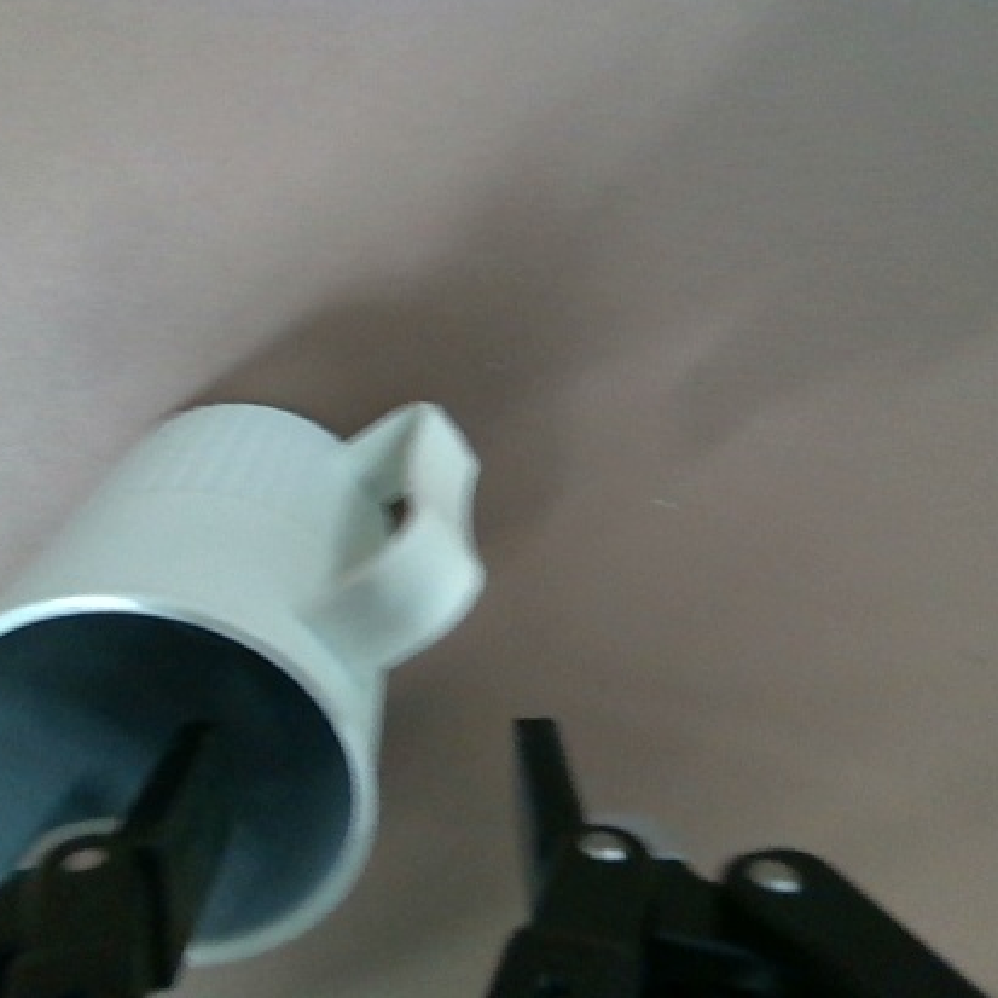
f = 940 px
Question: What's the spacing between the jaw tips and the cup at column 218, row 540? [inches]
Answer: 1.9 inches

